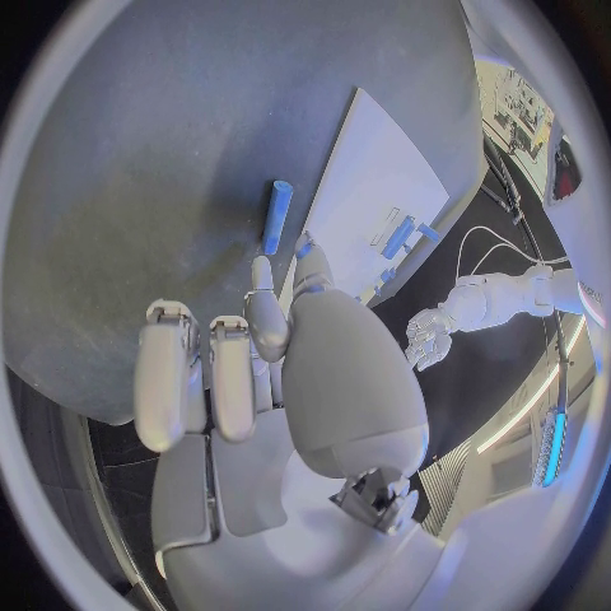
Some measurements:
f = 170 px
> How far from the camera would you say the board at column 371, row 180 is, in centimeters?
Approximately 14.7 centimeters
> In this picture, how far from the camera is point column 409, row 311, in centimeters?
Approximately 82.4 centimeters
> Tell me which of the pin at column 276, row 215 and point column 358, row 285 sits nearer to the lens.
The pin at column 276, row 215
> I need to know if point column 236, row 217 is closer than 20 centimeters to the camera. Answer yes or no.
Yes
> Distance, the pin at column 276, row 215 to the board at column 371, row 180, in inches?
Approximately 4.1 inches
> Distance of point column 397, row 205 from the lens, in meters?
Approximately 0.198 meters
